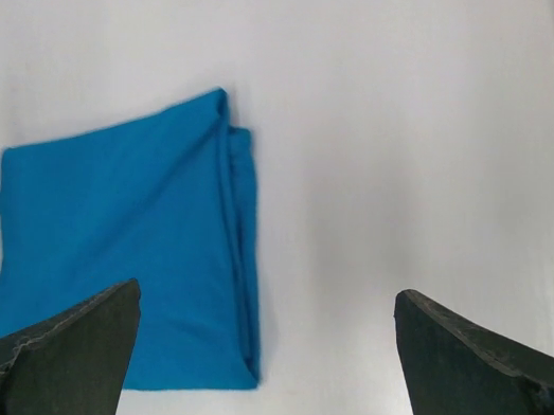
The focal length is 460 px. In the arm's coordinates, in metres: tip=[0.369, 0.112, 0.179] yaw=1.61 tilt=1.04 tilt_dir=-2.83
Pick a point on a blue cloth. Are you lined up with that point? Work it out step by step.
Blue cloth: at (126, 199)
Going straight down, the gripper lands at: (370, 296)
Gap right in the picture ≈ -0.182 m
Gap up in the picture ≈ 0.073 m
Picture right, in the arm's axes = (cos(yaw), sin(yaw)) = (cos(1.61), sin(1.61)) = (-0.039, 0.999)
Picture up, in the arm's axes = (-sin(yaw), cos(yaw)) = (-0.999, -0.039)
Move = gap right × picture right + gap up × picture up = -0.182 × (-0.039, 0.999) + 0.073 × (-0.999, -0.039) = (-0.066, -0.185) m
Goal = tip + move = (0.369, 0.112) + (-0.066, -0.185) = (0.303, -0.073) m
Length of the move = √((-0.066)² + (-0.185)²) = 0.196 m
Lined up (within 0.02 m)? 0.196 ≥ 0.02, so no
